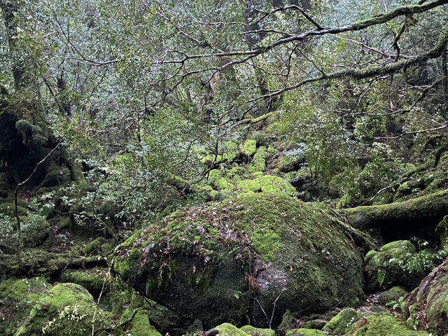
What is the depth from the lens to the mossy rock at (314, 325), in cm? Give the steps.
Opposite edges: (303, 323), (324, 325)
Actual size parallel to the image plane ≈ 29.2 cm
Size in pixels = sqrt((324 - 303)^2 + (325 - 323)^2) = 21 px
Focal length ≈ 330 px
Distance = focal length * actual size / size in pixels = 330 * 29.2 / 21 = 458.9 cm
